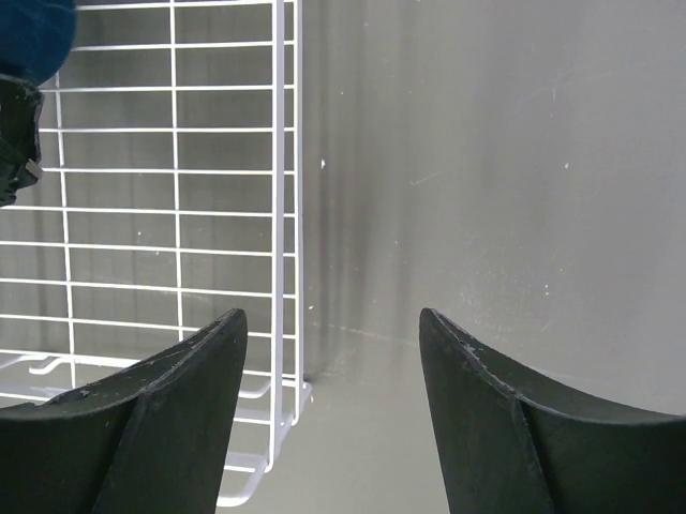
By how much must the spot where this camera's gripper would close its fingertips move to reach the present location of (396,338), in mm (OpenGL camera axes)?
(43, -38, -162)

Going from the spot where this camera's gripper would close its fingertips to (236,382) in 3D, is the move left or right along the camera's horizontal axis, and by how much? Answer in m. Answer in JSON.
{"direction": "left", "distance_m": 0.030}

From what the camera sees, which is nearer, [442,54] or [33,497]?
[33,497]

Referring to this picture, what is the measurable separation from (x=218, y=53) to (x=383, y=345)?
0.249 m

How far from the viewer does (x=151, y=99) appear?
31.8 centimetres

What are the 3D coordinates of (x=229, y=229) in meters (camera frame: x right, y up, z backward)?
(-0.086, 0.024, -0.320)

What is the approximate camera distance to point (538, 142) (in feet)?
0.935

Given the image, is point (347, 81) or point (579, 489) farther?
point (347, 81)

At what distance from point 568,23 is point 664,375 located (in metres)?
0.249

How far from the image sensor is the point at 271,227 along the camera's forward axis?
1.034 ft

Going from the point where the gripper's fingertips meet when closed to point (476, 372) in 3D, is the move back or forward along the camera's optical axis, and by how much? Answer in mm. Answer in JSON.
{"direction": "back", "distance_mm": 59}

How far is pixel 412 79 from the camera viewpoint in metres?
0.292

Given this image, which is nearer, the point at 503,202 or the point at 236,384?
the point at 236,384

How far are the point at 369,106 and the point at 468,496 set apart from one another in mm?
261

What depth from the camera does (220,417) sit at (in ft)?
0.378

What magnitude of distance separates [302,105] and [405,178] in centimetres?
9.2

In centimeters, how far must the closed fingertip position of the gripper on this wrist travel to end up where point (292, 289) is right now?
17.1

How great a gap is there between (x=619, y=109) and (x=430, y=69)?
128 millimetres

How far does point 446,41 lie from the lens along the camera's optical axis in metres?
0.287

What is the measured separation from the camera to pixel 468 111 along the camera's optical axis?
289 mm

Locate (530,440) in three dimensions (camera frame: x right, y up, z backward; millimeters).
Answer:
(29, -28, -64)

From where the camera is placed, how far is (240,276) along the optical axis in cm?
32.2

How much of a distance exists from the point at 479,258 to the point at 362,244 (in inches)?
3.29

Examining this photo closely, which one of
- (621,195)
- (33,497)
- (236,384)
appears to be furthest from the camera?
(621,195)

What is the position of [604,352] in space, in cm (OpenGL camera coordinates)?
(18.3, -6.5, -29.2)

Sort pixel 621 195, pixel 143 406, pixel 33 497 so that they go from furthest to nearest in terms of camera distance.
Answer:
1. pixel 621 195
2. pixel 143 406
3. pixel 33 497

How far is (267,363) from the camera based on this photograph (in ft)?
1.069
